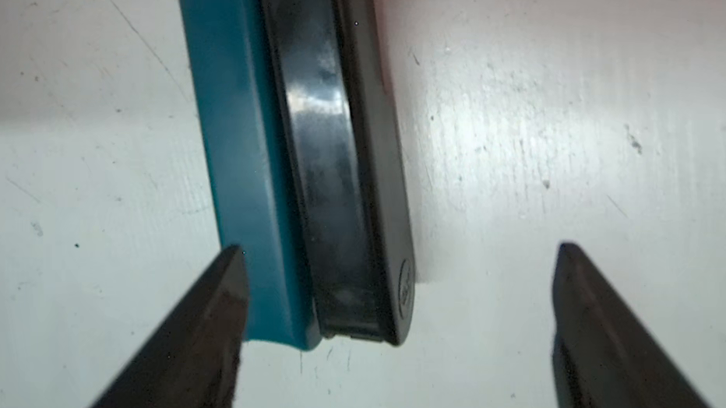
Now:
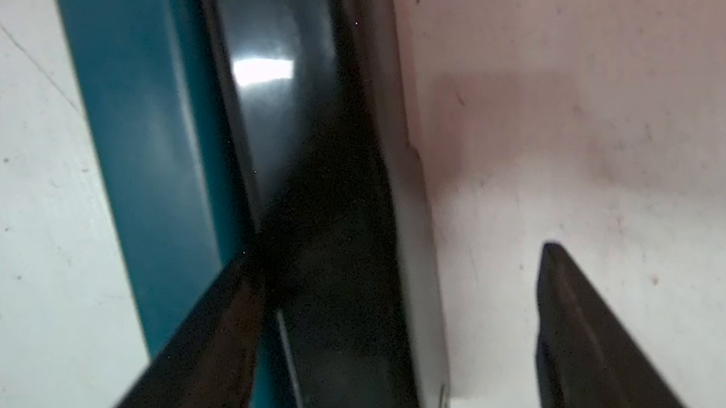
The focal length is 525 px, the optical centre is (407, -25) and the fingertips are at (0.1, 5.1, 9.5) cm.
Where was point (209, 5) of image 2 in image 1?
[266, 2]
